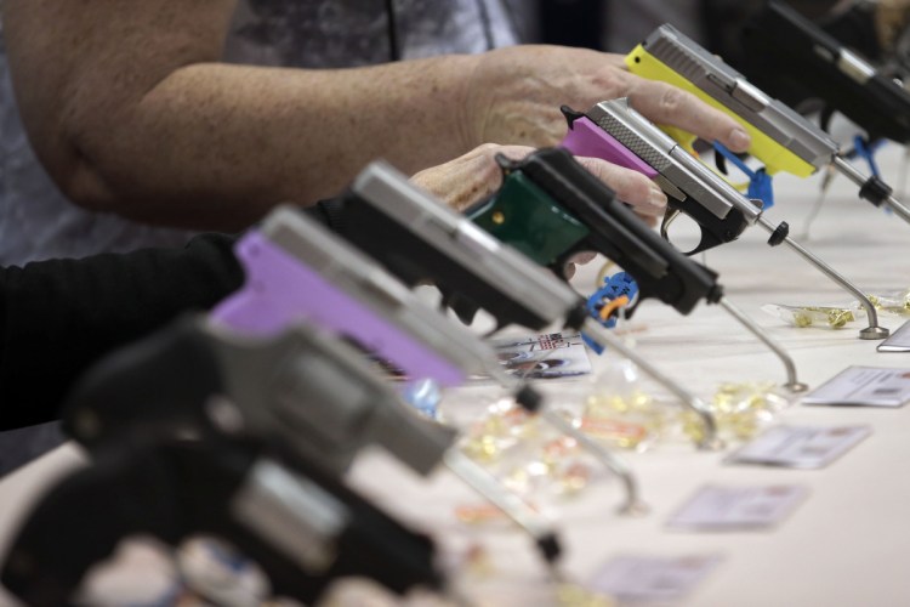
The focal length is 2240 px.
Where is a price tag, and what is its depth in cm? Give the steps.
Position in the image: (738, 508)
Edge pixels: (670, 517), (807, 494)
Span in the image = √((807 - 670)² + (517 - 494)²) = 139 px
Actual span ≈ 7.0 cm
Depth = focal length · actual span / span in the image = 2240 · 7.0 / 139 = 112.8 cm
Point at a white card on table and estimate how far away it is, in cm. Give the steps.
Position in the image: (800, 446)
Edge pixels: (727, 457), (870, 432)
Span in the image = √((870 - 727)² + (457 - 432)²) = 145 px
Actual span ≈ 7.9 cm
Depth = focal length · actual span / span in the image = 2240 · 7.9 / 145 = 122.0 cm
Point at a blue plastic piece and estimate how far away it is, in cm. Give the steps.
Position in the image: (607, 295)
Edge pixels: (587, 345), (625, 272)
Span in the image = √((625 - 587)² + (345 - 272)²) = 82 px
Actual span ≈ 5.2 cm
Depth = focal length · actual span / span in the image = 2240 · 5.2 / 82 = 142.0 cm
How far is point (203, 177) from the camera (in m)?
1.940
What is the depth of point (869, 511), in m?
1.126
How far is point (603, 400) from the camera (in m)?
1.323
